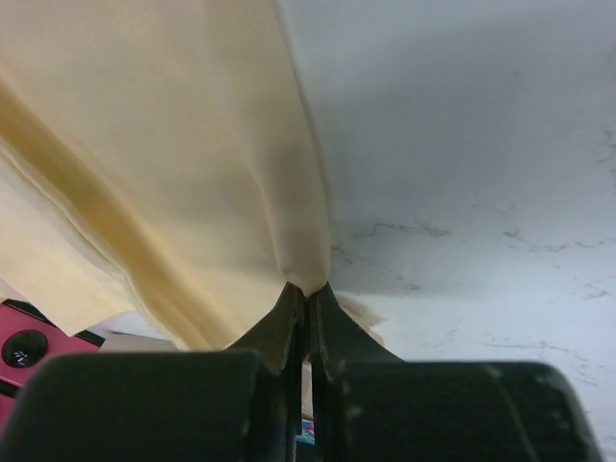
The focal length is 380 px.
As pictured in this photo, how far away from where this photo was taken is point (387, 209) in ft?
0.350

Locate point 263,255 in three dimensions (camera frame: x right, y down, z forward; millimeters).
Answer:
(-19, 9, 143)

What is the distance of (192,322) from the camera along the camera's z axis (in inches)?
7.98

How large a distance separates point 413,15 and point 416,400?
0.064 m

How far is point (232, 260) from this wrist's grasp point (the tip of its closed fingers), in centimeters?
3.2

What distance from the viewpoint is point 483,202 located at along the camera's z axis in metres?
0.095

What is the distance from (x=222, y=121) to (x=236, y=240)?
0.053m

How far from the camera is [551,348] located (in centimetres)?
13.7

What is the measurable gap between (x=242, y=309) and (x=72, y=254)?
0.100 m

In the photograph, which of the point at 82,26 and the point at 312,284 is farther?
the point at 312,284

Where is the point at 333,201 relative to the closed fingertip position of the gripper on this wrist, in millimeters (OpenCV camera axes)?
(7, -28, -39)

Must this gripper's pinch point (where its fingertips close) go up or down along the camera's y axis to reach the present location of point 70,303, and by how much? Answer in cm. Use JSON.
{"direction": "down", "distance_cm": 2.9}

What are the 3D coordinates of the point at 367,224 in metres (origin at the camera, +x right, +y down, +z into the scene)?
(0.016, -0.002, 0.114)

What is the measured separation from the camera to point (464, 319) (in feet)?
0.455

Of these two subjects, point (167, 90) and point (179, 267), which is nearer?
point (167, 90)

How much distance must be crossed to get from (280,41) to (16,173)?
127mm

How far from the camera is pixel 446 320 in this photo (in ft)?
0.472

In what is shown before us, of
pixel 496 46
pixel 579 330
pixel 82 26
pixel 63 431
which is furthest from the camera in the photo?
pixel 579 330

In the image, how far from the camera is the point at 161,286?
0.599 ft

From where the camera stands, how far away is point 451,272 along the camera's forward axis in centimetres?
12.0

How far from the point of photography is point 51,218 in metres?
0.170

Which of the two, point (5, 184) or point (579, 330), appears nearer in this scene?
point (579, 330)

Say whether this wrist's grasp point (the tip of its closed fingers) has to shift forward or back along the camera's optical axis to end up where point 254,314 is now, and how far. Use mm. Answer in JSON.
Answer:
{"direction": "forward", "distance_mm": 36}

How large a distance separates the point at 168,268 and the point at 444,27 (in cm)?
14.9

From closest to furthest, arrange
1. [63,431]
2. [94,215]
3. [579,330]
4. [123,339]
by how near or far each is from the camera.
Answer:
1. [63,431]
2. [579,330]
3. [94,215]
4. [123,339]

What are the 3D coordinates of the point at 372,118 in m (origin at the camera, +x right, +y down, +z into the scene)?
(0.013, -0.026, 0.086)

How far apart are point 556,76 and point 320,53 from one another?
44 mm
